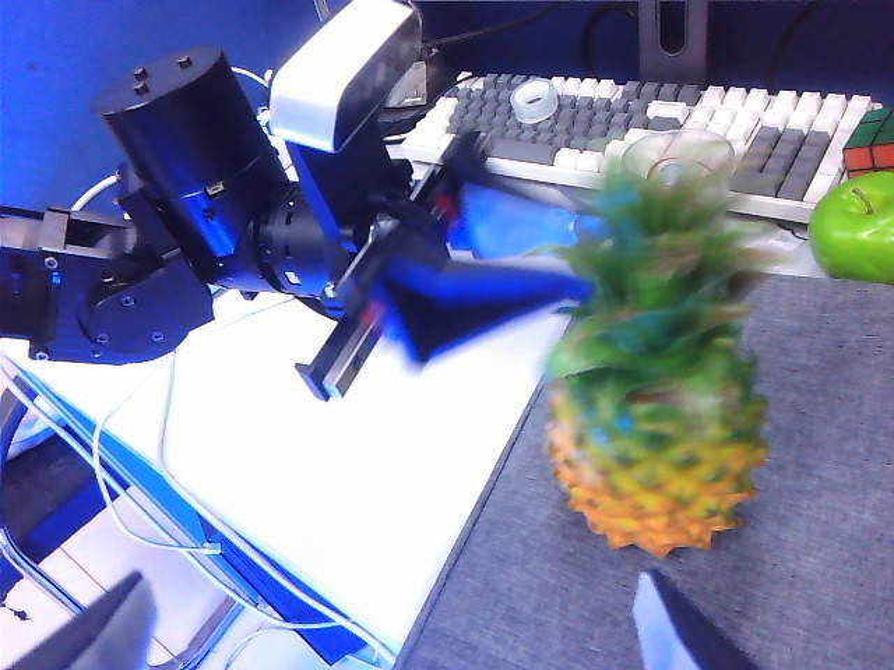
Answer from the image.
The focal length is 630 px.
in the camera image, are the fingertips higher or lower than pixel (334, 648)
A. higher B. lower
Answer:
A
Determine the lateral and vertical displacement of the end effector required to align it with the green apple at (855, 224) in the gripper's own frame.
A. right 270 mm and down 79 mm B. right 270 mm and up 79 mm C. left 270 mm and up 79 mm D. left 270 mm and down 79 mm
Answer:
A
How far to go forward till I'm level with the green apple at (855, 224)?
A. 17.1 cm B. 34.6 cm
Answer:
B
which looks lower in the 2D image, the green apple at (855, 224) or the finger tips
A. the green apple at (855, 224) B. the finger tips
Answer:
B
